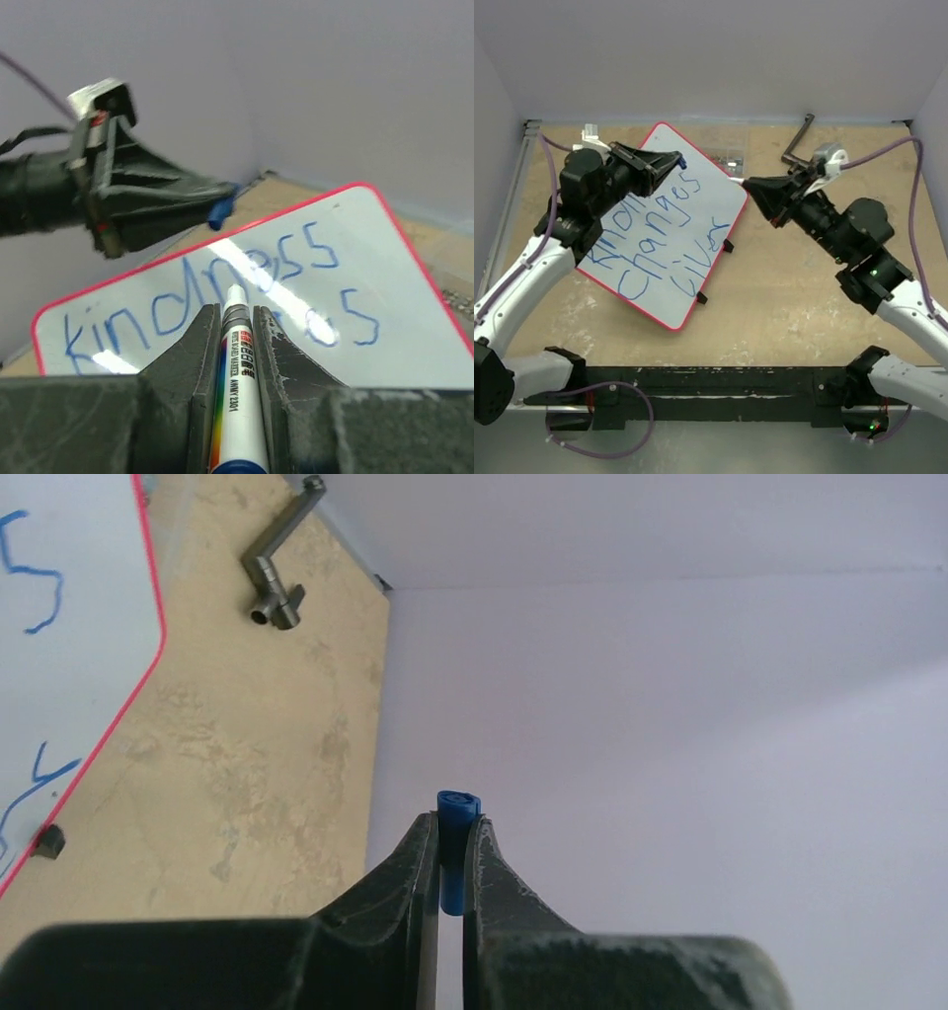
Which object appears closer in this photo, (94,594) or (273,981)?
(273,981)

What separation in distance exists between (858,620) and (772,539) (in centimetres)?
21.0

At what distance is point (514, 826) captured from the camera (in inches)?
31.72

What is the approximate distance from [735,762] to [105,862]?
0.79 m

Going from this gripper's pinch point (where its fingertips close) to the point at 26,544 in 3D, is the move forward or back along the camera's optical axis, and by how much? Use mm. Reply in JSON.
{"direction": "forward", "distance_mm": 55}

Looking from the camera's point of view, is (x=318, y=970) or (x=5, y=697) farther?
(x=5, y=697)

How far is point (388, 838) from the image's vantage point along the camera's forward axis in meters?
0.84

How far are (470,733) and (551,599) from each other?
11.09 inches

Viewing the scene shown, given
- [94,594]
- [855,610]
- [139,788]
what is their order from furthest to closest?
[855,610] > [139,788] > [94,594]

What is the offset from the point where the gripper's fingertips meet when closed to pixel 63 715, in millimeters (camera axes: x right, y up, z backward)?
(-234, 42, -126)

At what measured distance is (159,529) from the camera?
1.321ft

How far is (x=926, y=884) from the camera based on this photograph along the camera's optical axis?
2.194 ft

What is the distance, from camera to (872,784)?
27.80 inches

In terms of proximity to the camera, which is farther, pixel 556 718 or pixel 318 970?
pixel 556 718

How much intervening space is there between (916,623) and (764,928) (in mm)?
526

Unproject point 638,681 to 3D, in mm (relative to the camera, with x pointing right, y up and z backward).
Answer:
(264, 108, -806)

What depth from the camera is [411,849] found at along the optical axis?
0.11m

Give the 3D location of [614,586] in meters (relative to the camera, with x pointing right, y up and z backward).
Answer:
(0.234, 0.283, -0.845)

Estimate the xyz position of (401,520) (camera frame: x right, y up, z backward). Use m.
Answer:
(-0.117, 0.330, -0.693)

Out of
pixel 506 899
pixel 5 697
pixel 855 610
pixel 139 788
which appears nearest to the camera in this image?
pixel 506 899

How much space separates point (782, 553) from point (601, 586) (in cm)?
27.6

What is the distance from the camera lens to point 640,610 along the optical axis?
2.717 ft

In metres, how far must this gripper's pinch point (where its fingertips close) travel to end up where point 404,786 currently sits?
0.72

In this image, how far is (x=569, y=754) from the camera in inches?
31.84

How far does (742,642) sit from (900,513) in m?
0.24

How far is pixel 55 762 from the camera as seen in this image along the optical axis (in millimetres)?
284

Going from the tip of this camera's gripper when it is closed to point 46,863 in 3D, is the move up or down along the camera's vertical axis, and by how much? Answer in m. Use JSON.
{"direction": "down", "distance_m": 0.057}
